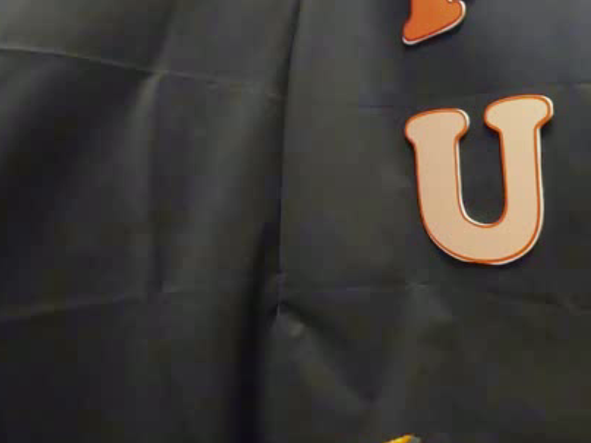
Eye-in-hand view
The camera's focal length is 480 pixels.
(1) Depth of point <584, 40> from the viewer? Reply in plain English.
Solution: About 56.9 cm from the camera.
(2) Point <309, 76> closer than 40 cm to the lens? Return a boolean.
Solution: false
(3) Determine whether point <154, 307> is located at a distance greater than 48 cm from the camera. Return a boolean.
Solution: true
(4) Guess how far point <517, 29> is from the lens. Reply in plain English.
Solution: Its depth is about 66.5 cm.
